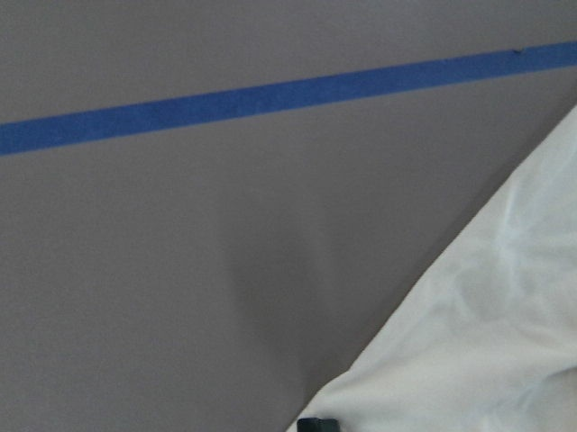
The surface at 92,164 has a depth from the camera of 5.5 in.
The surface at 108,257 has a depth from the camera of 5.6 in.
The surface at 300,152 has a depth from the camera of 6.0 in.
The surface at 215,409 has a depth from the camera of 6.0 in.
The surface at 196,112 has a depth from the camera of 5.8 in.
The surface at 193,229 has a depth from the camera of 5.8 in.
